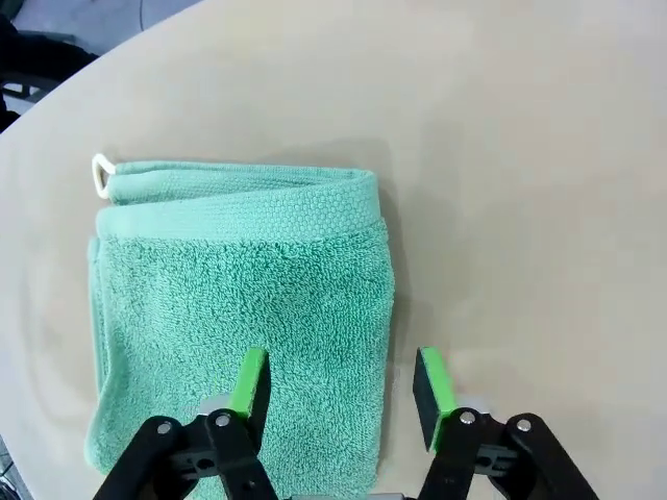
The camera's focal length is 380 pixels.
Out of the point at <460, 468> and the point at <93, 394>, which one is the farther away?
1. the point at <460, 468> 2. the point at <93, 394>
2.

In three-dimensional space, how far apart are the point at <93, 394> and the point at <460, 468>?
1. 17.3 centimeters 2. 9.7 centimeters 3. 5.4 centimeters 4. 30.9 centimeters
4.

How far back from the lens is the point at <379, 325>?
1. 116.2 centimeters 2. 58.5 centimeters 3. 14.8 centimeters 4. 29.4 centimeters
3.

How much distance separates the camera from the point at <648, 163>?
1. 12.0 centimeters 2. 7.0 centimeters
1.

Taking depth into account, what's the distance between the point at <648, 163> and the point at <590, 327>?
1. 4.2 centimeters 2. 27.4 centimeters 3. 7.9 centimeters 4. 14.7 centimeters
3.

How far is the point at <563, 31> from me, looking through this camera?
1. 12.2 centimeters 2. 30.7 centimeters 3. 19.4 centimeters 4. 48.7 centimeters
1.

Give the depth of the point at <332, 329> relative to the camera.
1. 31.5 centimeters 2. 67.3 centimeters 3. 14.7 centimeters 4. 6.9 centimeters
3.

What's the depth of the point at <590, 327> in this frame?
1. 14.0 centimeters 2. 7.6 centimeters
1.

